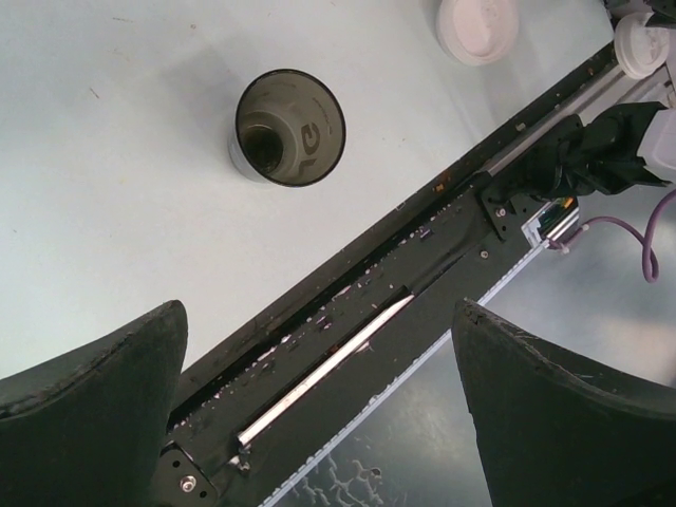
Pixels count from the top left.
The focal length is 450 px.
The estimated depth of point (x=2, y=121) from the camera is 33.9 cm.
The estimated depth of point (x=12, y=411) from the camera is 6.5 cm.
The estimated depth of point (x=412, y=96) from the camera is 50.0 cm.
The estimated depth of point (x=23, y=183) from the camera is 34.7 cm.
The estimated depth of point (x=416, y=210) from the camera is 51.4 cm.
